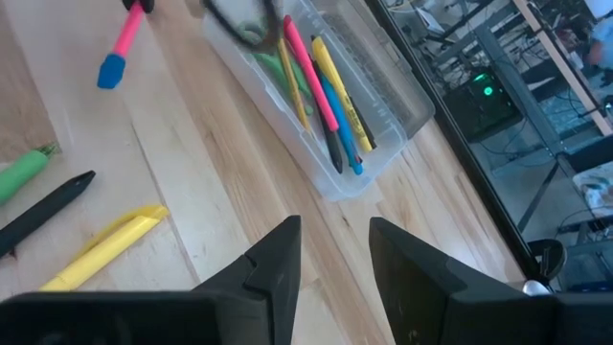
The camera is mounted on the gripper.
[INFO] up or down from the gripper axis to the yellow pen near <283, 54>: up
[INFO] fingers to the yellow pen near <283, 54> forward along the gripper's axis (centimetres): 23.7
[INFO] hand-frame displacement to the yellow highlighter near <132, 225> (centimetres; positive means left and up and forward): (11.3, -3.5, 6.3)
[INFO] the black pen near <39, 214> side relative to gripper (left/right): left
